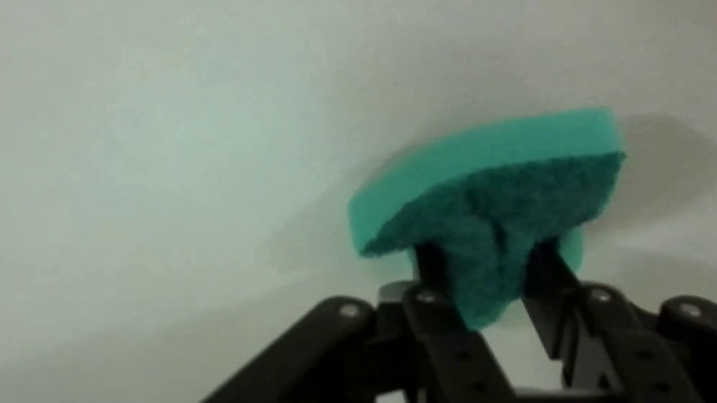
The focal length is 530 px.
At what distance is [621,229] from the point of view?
0.548ft

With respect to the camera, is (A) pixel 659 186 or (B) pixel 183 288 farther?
(B) pixel 183 288

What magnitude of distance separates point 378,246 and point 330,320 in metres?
0.041

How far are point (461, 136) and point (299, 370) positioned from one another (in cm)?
8.3

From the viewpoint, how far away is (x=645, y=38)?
140 millimetres

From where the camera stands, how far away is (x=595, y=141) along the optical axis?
135 mm

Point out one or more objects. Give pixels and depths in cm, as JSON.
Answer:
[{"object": "green sponge", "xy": [531, 187], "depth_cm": 13.7}]

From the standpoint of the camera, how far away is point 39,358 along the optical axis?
0.214m

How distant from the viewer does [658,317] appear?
12.1 cm

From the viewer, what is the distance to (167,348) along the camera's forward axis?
207 mm

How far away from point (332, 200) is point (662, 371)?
10.6cm

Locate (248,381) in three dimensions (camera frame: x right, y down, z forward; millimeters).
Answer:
(-20, 33, 96)

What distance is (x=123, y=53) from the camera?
0.506ft

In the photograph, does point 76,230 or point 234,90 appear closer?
point 234,90

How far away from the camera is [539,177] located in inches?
5.33

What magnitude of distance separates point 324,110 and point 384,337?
0.232 feet

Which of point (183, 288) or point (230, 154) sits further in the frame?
point (183, 288)

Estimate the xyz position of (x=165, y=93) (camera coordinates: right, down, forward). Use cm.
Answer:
(-5.6, -3.2, 15.9)
